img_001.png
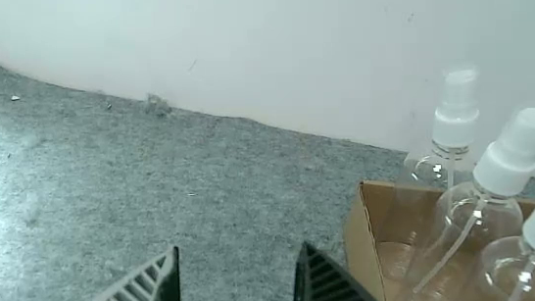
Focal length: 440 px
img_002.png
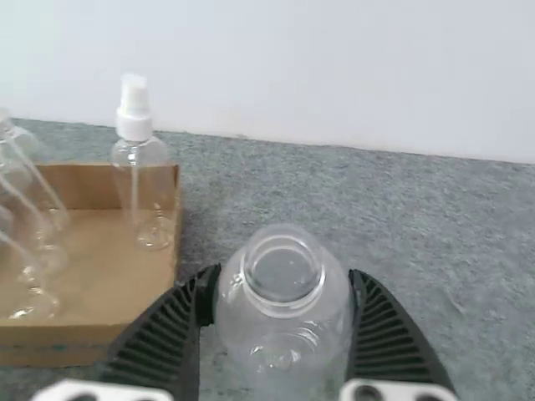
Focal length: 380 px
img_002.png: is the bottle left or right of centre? left
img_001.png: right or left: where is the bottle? right
